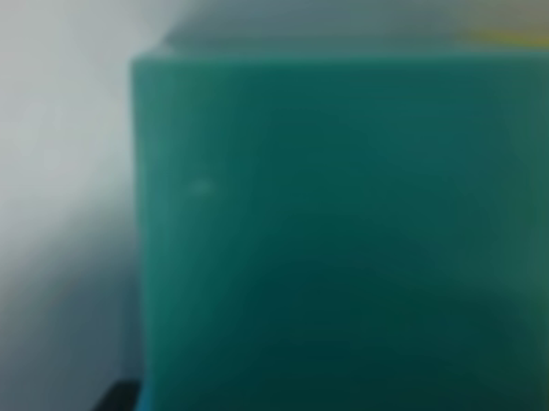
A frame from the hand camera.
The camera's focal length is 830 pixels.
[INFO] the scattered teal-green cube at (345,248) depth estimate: 3.1 inches
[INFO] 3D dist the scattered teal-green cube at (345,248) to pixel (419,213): 0.3 inches
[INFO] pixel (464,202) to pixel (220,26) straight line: 1.8 inches
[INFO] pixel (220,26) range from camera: 4.3 inches
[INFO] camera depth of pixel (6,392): 4.7 inches
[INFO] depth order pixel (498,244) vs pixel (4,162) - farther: Pixel (4,162)
